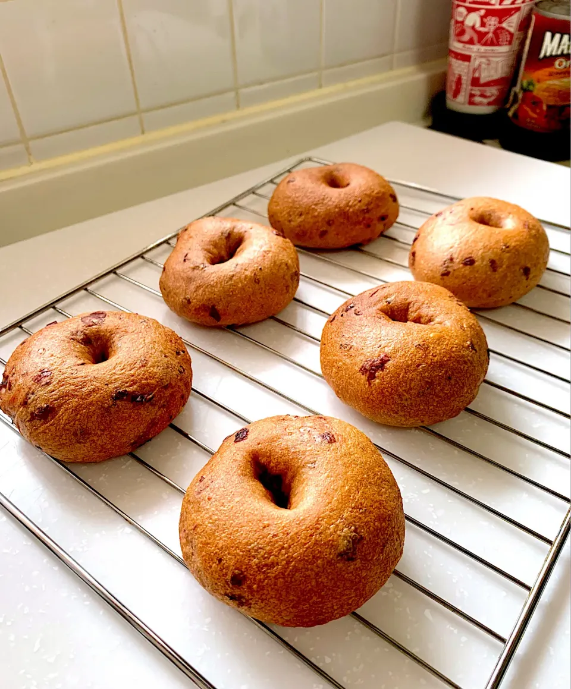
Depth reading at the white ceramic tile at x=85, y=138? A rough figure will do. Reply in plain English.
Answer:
In camera coordinates, the white ceramic tile at x=85, y=138 has a depth of 66 cm.
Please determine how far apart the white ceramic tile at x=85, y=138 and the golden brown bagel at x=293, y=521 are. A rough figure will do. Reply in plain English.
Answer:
The estimated distance from the golden brown bagel at x=293, y=521 to the white ceramic tile at x=85, y=138 is 36 cm.
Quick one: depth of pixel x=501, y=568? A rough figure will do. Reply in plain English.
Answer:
The camera depth at pixel x=501, y=568 is 46 cm.
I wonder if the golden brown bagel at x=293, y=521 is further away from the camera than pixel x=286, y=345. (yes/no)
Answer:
No.
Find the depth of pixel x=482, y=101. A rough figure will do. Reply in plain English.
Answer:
The range from the camera to pixel x=482, y=101 is 80 cm.
